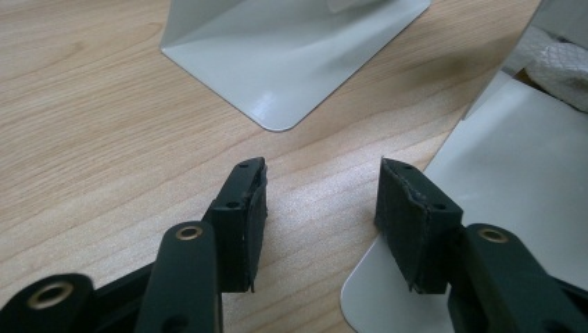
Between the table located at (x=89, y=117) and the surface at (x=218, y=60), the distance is 6 cm.
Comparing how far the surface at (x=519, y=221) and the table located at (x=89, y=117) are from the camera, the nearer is the surface at (x=519, y=221).
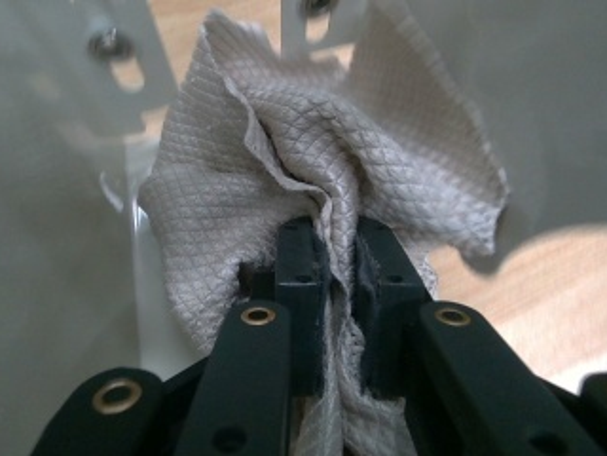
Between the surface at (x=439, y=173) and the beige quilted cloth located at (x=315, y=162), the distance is 3 cm.
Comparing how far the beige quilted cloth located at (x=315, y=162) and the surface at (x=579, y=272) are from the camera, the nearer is the beige quilted cloth located at (x=315, y=162).
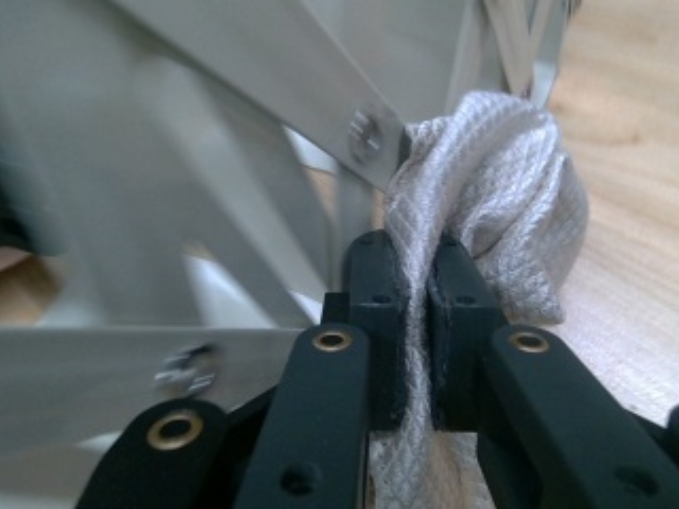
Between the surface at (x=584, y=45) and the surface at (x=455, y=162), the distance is 16 cm.
